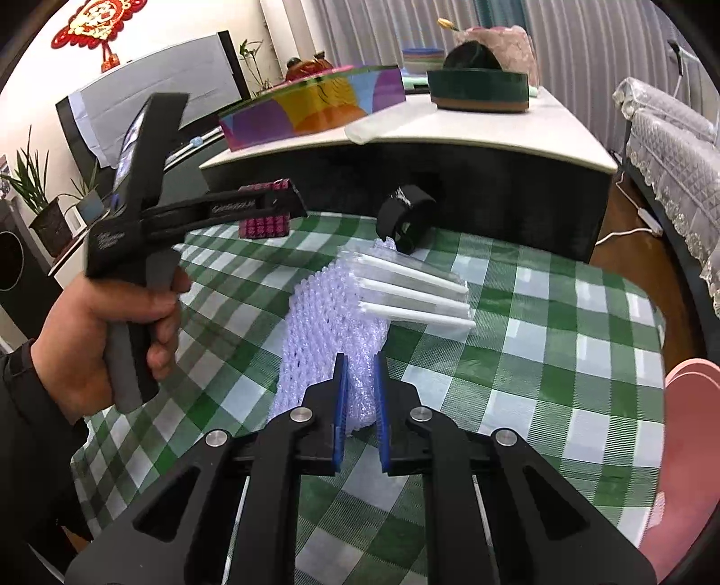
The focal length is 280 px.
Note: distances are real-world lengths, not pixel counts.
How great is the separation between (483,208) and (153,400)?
35.7 cm

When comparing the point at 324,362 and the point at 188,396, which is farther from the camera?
the point at 188,396

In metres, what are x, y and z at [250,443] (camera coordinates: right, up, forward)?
(-0.031, -0.043, 0.067)

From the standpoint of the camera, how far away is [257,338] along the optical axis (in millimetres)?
223

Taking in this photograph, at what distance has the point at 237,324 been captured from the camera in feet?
0.789

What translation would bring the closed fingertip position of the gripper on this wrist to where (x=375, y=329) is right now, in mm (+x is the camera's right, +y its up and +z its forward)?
(6, 20, 6)

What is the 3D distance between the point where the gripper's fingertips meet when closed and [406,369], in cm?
5.6

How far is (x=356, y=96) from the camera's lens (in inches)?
11.67

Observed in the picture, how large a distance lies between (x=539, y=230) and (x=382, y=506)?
241mm

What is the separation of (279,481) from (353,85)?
39.2 centimetres

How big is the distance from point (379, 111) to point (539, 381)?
39.5cm

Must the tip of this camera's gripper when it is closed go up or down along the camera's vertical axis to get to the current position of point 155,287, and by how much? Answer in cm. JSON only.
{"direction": "up", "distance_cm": 4.1}

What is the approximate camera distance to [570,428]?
0.376ft

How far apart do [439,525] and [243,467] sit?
2.07 inches

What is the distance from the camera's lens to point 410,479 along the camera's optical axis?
0.412 ft

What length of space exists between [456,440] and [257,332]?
20.0cm

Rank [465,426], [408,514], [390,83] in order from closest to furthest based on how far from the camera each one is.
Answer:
[408,514] < [465,426] < [390,83]

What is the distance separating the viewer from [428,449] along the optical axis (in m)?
0.064

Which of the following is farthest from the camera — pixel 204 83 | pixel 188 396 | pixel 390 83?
pixel 204 83

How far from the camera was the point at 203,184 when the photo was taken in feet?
3.841

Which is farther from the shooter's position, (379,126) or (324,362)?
(379,126)

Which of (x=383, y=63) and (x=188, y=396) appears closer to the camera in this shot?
(x=188, y=396)

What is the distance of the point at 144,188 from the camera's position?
0.367 ft

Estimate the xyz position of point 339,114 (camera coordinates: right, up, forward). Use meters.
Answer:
(-0.025, 0.223, 0.287)

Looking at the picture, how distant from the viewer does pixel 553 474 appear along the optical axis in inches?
1.80

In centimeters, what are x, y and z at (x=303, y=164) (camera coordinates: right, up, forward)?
(-6.6, 15.3, 29.3)

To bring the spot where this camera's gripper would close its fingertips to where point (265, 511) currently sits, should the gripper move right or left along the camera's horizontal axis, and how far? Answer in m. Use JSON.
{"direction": "left", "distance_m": 0.020}
